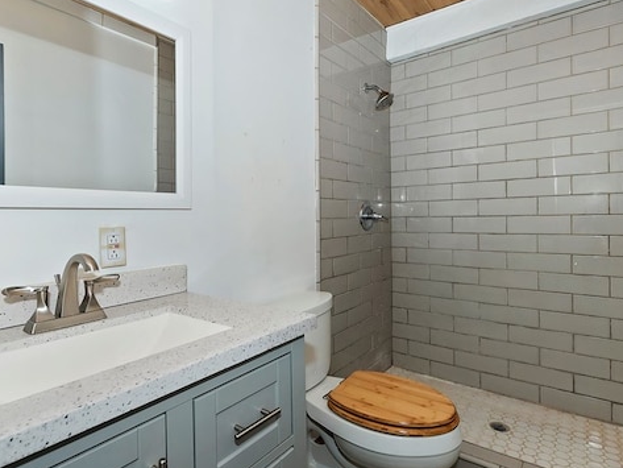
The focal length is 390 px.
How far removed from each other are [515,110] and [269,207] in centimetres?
154

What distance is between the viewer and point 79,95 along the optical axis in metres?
1.08

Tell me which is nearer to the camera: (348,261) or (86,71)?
(86,71)

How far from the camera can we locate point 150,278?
3.88ft

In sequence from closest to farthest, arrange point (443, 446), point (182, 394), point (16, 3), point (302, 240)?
point (182, 394)
point (16, 3)
point (443, 446)
point (302, 240)

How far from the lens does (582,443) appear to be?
1.81 meters

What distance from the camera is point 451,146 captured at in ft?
7.81

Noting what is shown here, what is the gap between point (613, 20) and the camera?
1.90m

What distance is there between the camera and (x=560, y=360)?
6.86 ft

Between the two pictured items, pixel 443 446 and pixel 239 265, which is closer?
pixel 443 446

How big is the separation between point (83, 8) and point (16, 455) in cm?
112

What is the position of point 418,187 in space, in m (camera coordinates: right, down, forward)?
(0.69, -0.30, 2.51)

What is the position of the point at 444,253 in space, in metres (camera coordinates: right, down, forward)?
(0.83, 0.12, 2.43)

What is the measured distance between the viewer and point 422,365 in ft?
8.31

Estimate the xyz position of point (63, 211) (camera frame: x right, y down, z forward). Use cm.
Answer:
(-65, -6, 100)

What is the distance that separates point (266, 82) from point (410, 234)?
1396 mm

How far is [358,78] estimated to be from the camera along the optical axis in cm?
224

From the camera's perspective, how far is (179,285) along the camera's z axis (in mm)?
1271

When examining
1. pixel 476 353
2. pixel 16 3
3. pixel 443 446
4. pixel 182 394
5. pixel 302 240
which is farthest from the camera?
pixel 476 353

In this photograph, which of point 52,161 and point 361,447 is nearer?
point 52,161

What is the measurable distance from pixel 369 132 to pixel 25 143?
1.80m

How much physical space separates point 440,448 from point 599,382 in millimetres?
1287

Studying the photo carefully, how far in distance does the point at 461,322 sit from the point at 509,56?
158 cm
